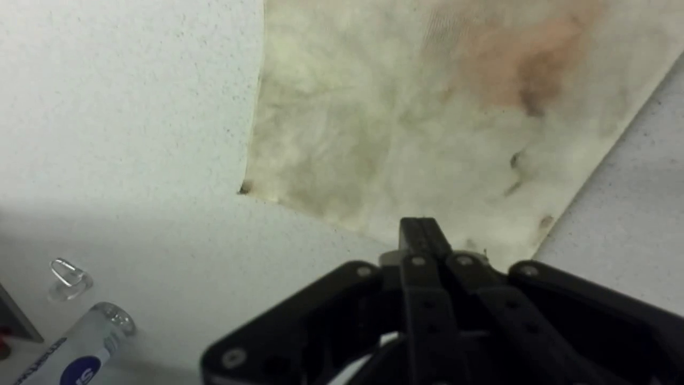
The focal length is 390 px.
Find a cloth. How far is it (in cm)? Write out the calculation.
Position in the image: (384, 117)
Edge pixels: (252, 134), (620, 134)
Apparent span = 620 - 252 = 368 px
Real span ~ 30.4 cm
Depth = focal length * real span / apparent span = 390 * 30.4 / 368 = 32.2 cm
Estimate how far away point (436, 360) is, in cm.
7.7
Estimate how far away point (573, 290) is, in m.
0.110
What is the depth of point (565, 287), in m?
0.111
